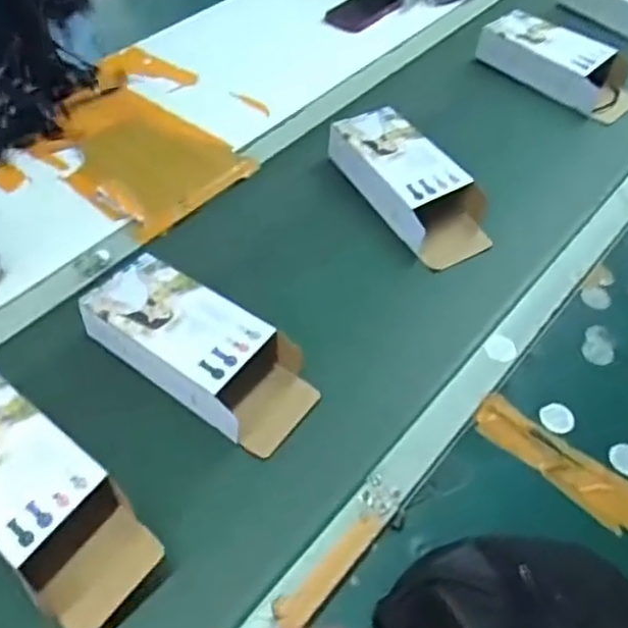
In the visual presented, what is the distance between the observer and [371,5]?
3.983 feet

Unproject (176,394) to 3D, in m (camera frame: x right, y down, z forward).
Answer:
(-0.140, 0.082, 0.691)

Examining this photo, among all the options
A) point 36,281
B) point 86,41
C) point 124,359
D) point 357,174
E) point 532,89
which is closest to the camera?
point 124,359

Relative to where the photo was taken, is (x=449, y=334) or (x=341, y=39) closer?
(x=449, y=334)

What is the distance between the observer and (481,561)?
0.551m

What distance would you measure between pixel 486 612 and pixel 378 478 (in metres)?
0.159

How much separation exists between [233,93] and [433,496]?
0.700m

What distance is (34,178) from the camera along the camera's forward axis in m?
0.919

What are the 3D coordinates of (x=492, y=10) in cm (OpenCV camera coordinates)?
(32.5, -55.1, 121.8)

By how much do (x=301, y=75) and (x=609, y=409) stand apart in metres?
0.677

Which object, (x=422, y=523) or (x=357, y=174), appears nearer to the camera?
(x=422, y=523)

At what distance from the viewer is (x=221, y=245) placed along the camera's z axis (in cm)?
96.6

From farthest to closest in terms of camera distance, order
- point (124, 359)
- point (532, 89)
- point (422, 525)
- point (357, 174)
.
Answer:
point (532, 89) → point (357, 174) → point (124, 359) → point (422, 525)

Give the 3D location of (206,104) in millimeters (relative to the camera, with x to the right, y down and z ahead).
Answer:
(-163, -318, 1025)

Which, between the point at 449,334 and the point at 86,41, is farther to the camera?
the point at 86,41

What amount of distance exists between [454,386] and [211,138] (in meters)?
0.516

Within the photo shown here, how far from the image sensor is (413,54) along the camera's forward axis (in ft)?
3.696

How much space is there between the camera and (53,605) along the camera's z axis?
54.6 centimetres

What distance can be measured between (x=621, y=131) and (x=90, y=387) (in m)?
0.838

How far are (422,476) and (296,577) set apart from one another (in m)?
0.153

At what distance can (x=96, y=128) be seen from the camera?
0.985 metres

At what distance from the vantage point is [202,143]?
96.3 cm

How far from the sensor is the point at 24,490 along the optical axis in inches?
22.46
